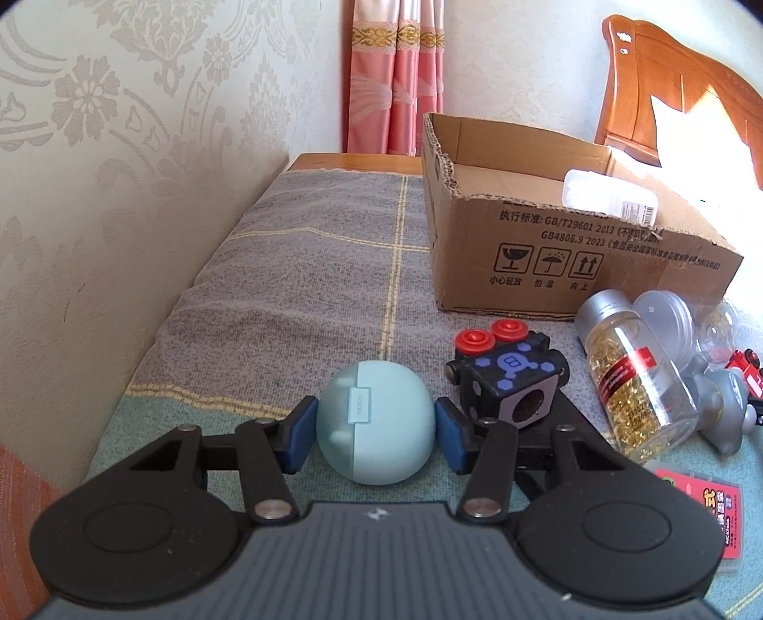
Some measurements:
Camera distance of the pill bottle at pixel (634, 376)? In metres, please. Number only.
0.14
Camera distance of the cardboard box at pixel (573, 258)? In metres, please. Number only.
0.18
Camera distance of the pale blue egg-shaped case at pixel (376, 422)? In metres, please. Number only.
0.13
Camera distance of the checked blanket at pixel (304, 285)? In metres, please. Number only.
0.22
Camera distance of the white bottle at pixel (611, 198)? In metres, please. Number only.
0.25
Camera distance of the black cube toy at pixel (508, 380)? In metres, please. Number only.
0.14
